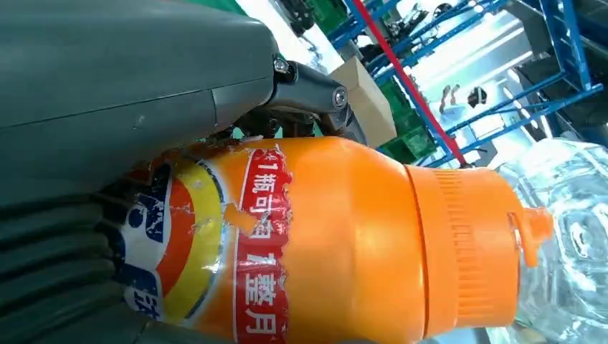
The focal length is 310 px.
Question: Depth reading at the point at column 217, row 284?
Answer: 8.7 centimeters

